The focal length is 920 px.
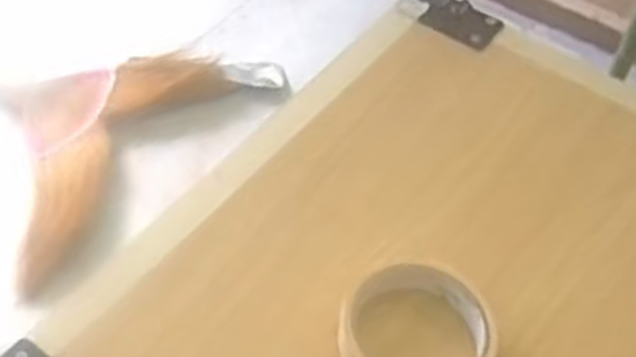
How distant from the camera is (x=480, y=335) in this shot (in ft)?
1.843

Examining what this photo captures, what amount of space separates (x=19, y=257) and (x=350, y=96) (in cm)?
47.4

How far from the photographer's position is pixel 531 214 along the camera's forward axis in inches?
25.77

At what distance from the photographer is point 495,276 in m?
0.621

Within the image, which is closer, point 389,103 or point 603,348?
point 603,348

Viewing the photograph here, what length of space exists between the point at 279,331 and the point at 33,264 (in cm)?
49.9

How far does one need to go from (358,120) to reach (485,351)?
208 millimetres

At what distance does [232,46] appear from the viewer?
1290mm

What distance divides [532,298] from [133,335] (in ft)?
0.852

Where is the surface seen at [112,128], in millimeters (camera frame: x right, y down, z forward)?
(-249, -61, 1098)

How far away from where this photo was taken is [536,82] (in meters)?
0.731

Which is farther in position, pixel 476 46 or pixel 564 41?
pixel 564 41

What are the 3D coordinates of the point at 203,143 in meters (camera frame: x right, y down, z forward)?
(-0.144, -0.044, 1.153)

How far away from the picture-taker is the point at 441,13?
771 millimetres

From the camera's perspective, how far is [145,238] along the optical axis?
24.04 inches

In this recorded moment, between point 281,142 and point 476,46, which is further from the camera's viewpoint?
point 476,46

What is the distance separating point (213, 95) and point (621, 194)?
24.57 inches

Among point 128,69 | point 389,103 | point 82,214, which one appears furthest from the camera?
point 128,69

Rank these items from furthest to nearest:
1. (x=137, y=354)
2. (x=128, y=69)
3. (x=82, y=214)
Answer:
1. (x=128, y=69)
2. (x=82, y=214)
3. (x=137, y=354)

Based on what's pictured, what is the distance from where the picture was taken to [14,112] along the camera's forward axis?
3.711 ft

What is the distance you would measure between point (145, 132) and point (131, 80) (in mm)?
73

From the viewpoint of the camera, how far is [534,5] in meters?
1.347

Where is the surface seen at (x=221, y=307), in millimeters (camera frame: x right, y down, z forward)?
(-60, 80, 573)
